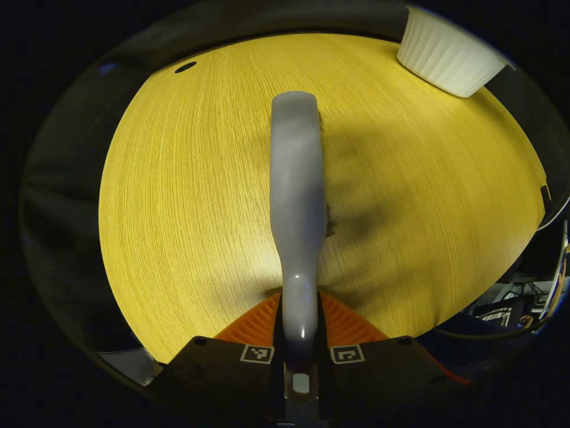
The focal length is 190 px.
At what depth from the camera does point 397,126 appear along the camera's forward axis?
0.463 ft

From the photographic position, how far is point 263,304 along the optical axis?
0.373 ft

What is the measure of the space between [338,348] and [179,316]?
0.15m

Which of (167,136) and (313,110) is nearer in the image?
(313,110)

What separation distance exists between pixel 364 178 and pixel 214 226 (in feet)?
0.42

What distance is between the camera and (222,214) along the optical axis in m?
0.14

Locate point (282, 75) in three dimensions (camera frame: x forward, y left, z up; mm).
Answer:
(158, 7, 175)

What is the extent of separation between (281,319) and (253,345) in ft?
0.12

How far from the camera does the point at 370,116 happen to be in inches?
5.72

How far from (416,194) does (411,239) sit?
0.04 metres

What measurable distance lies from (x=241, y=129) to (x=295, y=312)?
16.6 centimetres

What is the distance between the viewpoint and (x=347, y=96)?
0.15 meters

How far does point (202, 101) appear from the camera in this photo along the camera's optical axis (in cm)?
16.2

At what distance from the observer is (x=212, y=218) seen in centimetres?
14.4

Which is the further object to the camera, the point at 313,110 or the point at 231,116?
the point at 231,116

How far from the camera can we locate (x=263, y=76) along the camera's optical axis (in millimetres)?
159

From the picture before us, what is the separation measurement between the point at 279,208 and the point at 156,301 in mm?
170

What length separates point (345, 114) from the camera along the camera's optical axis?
148mm

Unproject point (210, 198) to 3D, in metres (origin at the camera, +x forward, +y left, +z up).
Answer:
(0.146, 0.061, 0.014)

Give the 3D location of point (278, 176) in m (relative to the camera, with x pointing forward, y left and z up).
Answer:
(0.109, 0.004, 0.025)
